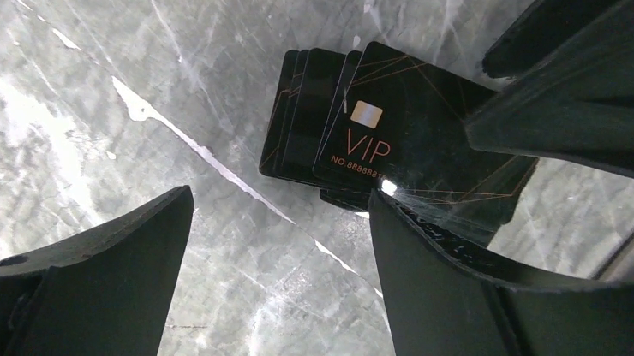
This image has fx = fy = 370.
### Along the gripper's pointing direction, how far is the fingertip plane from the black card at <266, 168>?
14 millimetres

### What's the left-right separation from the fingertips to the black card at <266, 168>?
left: 6 millimetres

